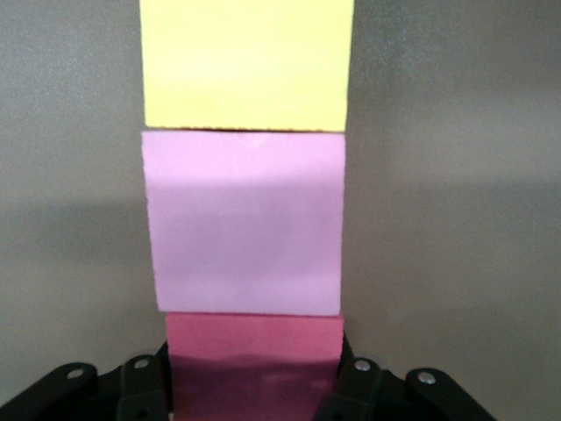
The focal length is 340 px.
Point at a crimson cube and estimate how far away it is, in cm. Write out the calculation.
Pixel: (254, 352)
Edge pixels: (173, 367), (336, 367)
Size in pixels = 336 - 173 = 163 px
Real size ≈ 5.8 cm
Distance from the camera = focal length · real size / size in pixels = 340 · 5.8 / 163 = 12.1 cm
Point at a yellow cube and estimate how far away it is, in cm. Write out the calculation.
Pixel: (246, 62)
Edge pixels: (143, 66), (349, 66)
Size in pixels = 349 - 143 = 206 px
Real size ≈ 6.0 cm
Distance from the camera = focal length · real size / size in pixels = 340 · 6.0 / 206 = 9.9 cm
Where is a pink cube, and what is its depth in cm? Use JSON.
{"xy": [244, 224], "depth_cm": 10.9}
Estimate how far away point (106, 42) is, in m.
0.149
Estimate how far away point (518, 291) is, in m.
0.168
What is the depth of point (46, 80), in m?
0.154
